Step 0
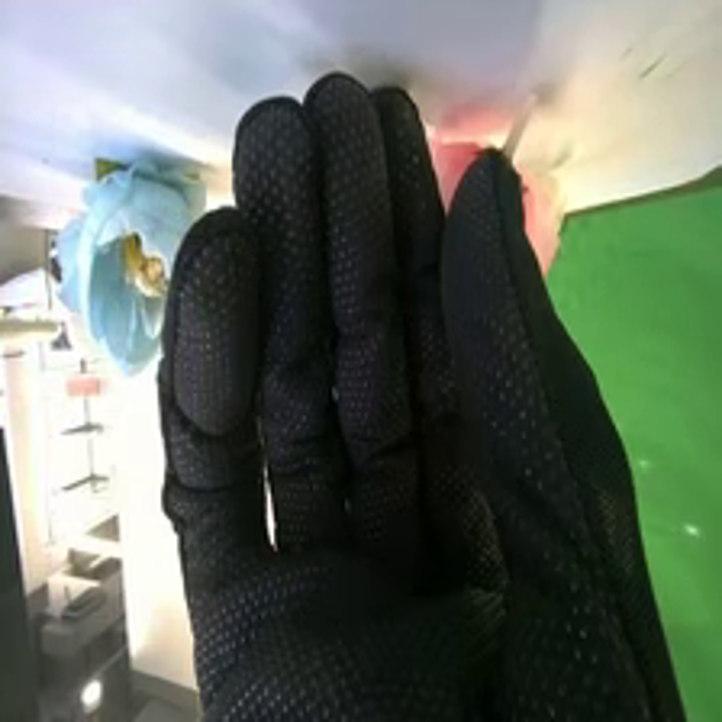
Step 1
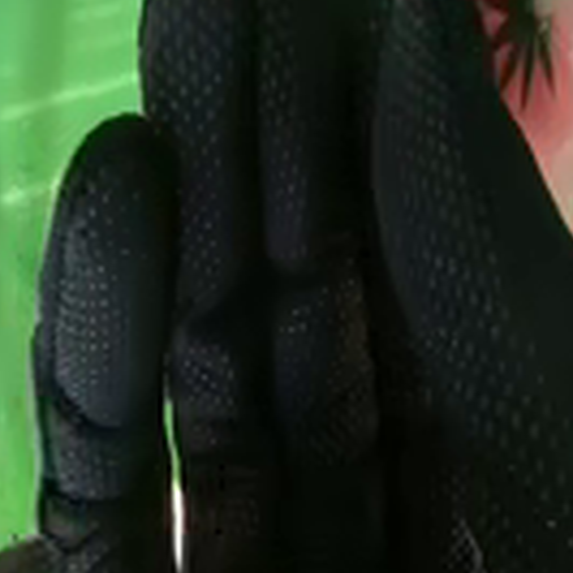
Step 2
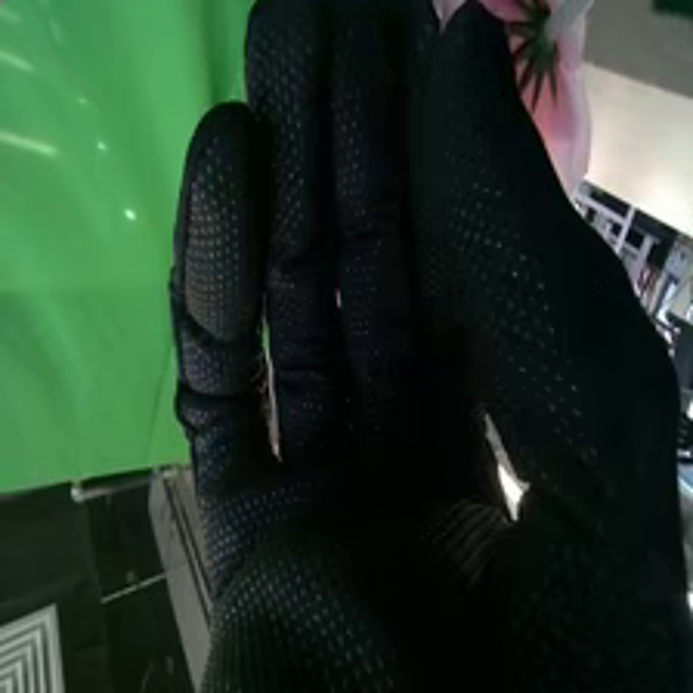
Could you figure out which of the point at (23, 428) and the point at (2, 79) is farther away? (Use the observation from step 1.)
The point at (23, 428)
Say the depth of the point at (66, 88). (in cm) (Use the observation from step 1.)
115.6cm
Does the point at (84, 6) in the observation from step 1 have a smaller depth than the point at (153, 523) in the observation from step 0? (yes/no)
Yes
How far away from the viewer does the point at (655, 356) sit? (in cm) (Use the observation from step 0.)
105.2cm
